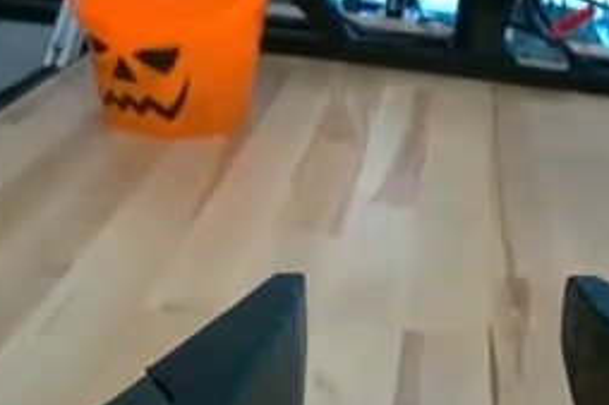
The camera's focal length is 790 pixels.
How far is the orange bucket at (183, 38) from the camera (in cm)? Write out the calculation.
True span ≈ 11.8 cm
Endpoints: (89, 38), (260, 38)
Span in the image = 260 − 89 = 171 px
Distance from the camera = focal length × true span / span in the image = 790 × 11.8 / 171 = 54.5 cm
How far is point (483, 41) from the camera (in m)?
0.752
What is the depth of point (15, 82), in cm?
63.3
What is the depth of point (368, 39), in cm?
76.8
